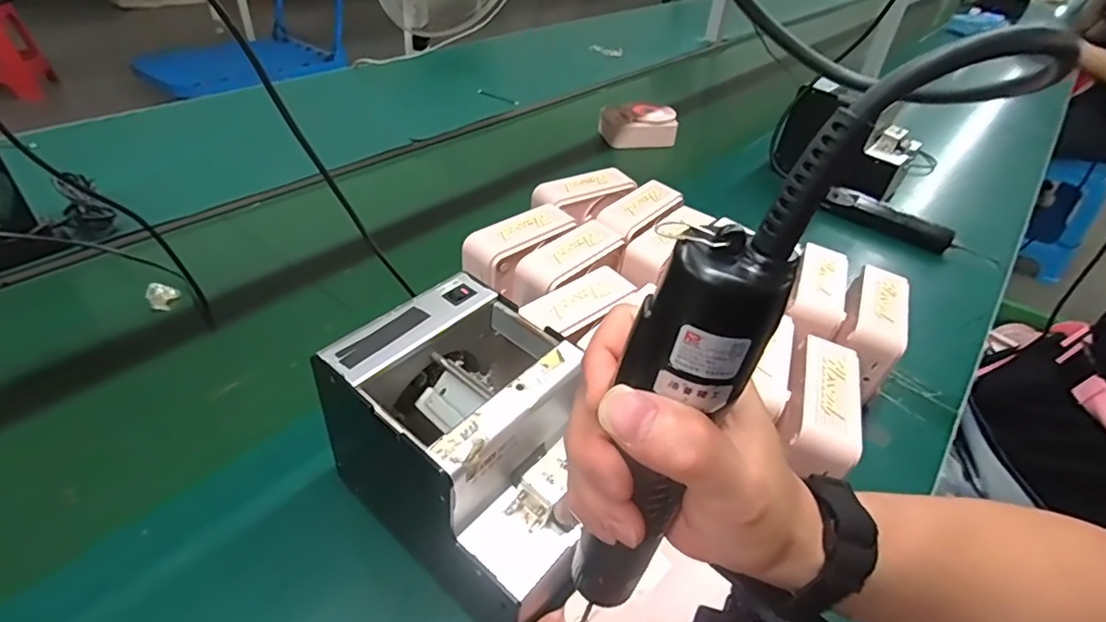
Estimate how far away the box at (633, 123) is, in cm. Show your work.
Opposite edges: (598, 127), (678, 124)
Actual span ≈ 15.1 cm
Span in the image = sqrt((678 - 598)^2 + (127 - 124)^2) = 80 px
Focal length ≈ 550 px
Distance = focal length * actual span / span in the image = 550 * 15.1 / 80 = 103.8 cm
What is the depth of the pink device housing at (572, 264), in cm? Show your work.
Opposite edges: (510, 290), (624, 240)
Actual span ≈ 12.4 cm
Span in the image = sqrt((624 - 510)^2 + (290 - 240)^2) = 124 px
Distance = focal length * actual span / span in the image = 550 * 12.4 / 124 = 55.0 cm
